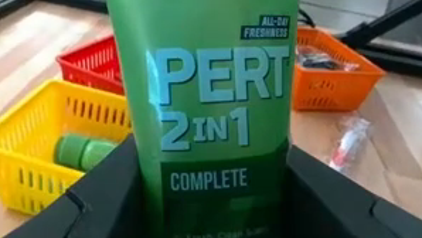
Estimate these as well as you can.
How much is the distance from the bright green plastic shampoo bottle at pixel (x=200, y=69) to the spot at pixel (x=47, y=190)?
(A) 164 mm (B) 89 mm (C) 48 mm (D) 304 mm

(D) 304 mm

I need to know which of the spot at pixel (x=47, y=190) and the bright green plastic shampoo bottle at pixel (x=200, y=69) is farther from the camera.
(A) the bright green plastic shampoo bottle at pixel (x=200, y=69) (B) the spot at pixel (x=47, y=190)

(B) the spot at pixel (x=47, y=190)

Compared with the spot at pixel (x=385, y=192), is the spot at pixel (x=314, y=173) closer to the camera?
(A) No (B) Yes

(B) Yes

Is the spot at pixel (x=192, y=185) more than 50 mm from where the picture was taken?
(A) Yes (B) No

(A) Yes

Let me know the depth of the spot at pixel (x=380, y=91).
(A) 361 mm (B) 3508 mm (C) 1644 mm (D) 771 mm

(D) 771 mm

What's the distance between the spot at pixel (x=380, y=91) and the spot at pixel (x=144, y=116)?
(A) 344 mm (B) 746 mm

(B) 746 mm

